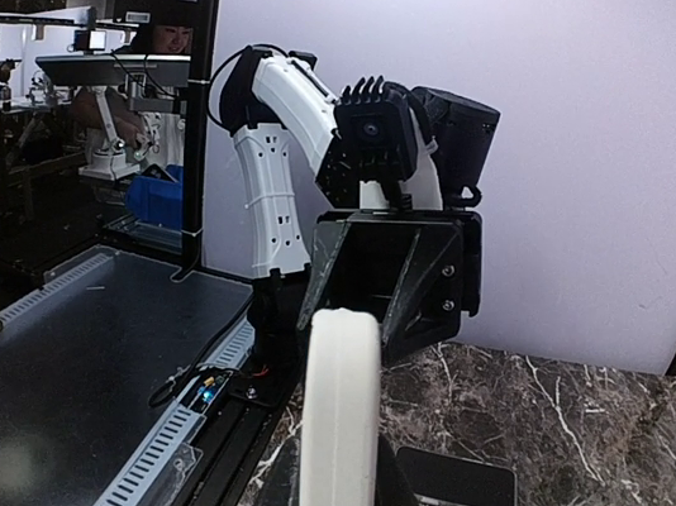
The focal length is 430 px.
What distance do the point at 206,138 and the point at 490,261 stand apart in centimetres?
54.0

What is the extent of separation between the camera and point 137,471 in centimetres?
38.5

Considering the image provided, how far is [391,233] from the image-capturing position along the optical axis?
0.240 meters

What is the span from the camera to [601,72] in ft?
1.804

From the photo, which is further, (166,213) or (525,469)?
(166,213)

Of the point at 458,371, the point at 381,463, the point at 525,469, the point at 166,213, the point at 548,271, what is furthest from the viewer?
the point at 166,213

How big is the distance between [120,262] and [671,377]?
3.645ft

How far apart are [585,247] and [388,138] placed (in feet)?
1.952

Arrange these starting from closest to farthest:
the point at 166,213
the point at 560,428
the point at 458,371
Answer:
the point at 560,428 → the point at 458,371 → the point at 166,213

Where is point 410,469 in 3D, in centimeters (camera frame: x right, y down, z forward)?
(8.2, 24.4, 44.2)

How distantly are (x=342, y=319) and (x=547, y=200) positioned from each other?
0.671 metres

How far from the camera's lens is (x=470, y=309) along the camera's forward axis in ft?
0.851

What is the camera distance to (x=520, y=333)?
0.734 metres

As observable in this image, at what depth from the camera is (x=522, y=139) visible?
0.618 meters

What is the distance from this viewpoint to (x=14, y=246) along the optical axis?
2243 mm

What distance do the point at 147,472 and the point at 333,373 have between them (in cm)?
43.4

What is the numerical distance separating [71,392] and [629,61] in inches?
36.77

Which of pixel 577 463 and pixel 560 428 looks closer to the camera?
pixel 577 463

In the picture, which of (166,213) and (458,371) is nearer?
(458,371)

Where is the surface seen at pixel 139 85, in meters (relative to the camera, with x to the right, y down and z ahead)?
(-0.427, -0.357, 0.818)

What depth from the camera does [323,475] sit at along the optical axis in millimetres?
63

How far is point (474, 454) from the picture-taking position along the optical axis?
479 millimetres

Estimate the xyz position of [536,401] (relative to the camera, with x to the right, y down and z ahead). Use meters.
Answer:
(0.297, 0.225, 0.581)
